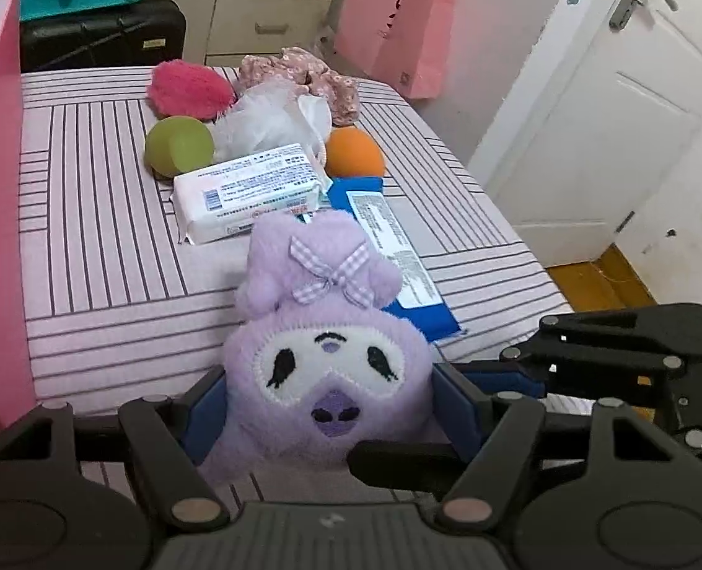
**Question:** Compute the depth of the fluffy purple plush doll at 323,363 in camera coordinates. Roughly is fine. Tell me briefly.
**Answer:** It's about 0.14 m away.

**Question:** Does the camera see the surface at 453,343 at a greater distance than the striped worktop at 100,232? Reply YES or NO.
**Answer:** YES.

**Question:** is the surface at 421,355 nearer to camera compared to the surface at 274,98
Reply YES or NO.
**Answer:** YES.

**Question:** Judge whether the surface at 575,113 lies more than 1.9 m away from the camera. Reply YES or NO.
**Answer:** NO.

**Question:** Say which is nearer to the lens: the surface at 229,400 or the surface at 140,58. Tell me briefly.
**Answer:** It's the surface at 229,400.

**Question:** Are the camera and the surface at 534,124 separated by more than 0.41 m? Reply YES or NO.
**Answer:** YES.

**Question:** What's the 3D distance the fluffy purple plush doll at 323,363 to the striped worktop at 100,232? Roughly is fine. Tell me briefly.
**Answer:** They're about 0.17 m apart.

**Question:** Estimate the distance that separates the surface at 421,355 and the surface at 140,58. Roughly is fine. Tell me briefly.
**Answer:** Somewhere around 0.87 m.

